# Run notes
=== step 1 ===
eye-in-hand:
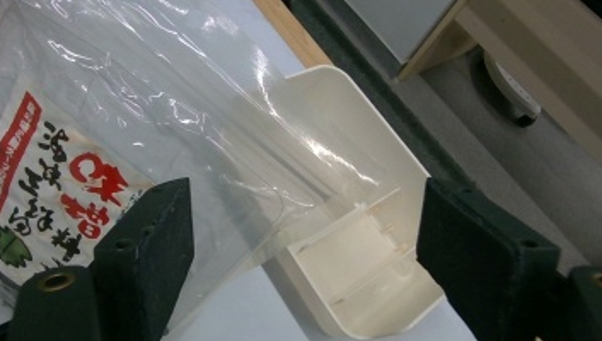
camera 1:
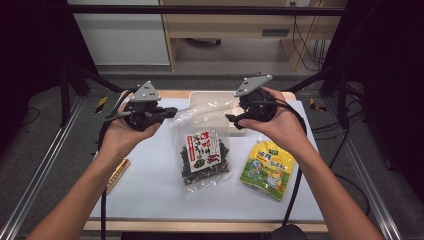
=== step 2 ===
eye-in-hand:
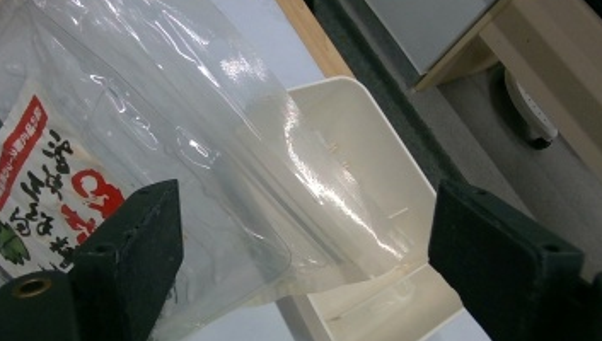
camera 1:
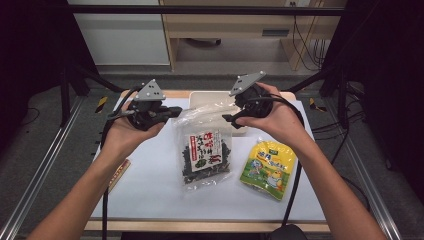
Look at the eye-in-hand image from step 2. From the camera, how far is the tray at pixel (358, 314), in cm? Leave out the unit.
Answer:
35.7
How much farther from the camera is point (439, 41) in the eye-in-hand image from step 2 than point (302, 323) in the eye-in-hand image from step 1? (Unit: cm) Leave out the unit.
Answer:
110.1
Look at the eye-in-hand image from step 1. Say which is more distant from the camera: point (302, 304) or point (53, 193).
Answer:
point (302, 304)
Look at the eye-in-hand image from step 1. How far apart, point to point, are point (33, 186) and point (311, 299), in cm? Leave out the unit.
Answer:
22.3
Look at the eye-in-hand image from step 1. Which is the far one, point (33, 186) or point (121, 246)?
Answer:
point (33, 186)
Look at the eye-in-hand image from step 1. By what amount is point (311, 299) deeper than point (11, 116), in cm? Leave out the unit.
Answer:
14.8
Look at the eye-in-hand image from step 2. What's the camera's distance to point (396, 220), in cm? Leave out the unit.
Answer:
38.2
